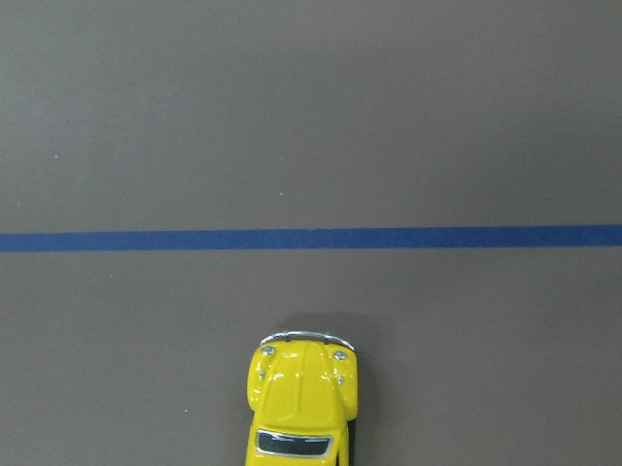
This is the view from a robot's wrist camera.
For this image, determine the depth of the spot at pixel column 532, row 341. Approximately 203 mm.
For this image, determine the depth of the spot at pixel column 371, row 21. Approximately 236 mm.
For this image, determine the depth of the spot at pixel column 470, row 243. Approximately 213 mm.
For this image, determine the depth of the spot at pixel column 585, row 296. Approximately 204 mm.
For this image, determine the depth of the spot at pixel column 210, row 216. Approximately 228 mm.
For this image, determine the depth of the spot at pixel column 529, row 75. Approximately 222 mm.
